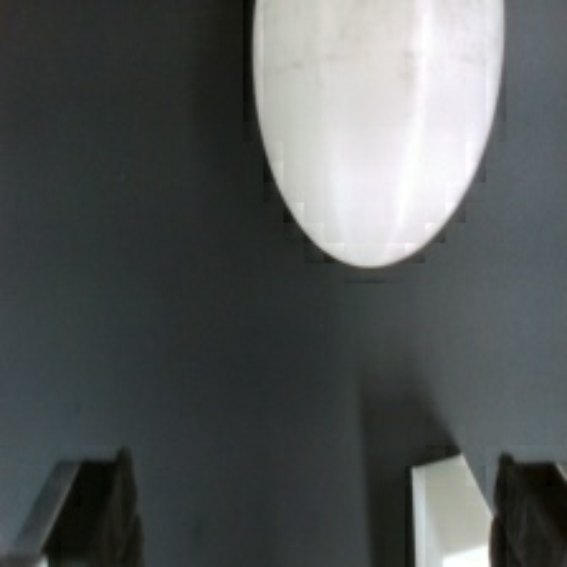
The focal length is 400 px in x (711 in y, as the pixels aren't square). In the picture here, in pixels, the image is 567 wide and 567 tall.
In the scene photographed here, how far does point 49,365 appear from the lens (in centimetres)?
14.7

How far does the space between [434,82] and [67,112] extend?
0.380 ft

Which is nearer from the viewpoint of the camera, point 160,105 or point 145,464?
point 160,105

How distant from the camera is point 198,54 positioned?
13.2cm

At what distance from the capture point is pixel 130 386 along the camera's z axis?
150 mm

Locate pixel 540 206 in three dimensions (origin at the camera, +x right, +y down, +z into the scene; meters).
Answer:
(0.092, -0.015, 0.146)

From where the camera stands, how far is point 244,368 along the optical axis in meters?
0.15

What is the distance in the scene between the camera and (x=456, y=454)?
16.2cm

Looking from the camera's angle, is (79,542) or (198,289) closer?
(79,542)

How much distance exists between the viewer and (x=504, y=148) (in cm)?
14.2

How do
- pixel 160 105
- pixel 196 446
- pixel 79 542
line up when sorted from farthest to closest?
pixel 196 446
pixel 160 105
pixel 79 542

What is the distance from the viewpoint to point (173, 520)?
16.1 centimetres

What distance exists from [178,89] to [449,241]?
100 millimetres

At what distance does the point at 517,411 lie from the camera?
160 mm

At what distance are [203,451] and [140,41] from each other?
0.09m

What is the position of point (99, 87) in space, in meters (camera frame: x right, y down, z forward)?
(-0.062, -0.036, 0.132)

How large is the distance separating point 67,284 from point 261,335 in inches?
2.75

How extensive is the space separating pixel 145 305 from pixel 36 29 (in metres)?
0.06

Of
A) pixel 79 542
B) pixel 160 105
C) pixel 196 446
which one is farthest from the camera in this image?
pixel 196 446

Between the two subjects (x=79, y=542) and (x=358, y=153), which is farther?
(x=358, y=153)

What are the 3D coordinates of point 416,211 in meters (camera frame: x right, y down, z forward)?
(0.030, -0.009, 0.094)

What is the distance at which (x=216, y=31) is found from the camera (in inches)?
5.17

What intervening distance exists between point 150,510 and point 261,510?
44mm
